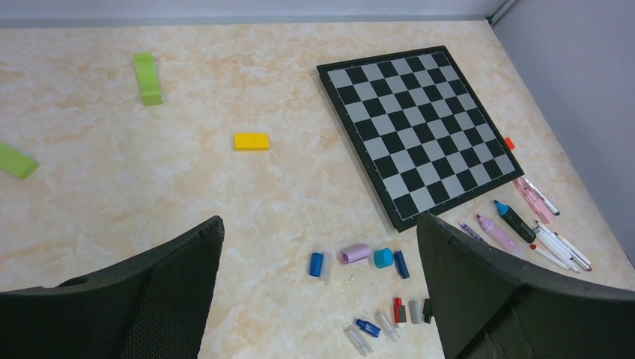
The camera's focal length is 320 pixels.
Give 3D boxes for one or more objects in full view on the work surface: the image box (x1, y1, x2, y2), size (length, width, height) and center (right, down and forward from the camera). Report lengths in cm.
- blue cap: [374, 248, 393, 269], [2.4, 1.5, 2.9], [9.4, 11.7, 47.3] cm
- green block: [133, 52, 162, 106], [8.4, 2.7, 2.3], [-25.0, -14.8, 47.9] cm

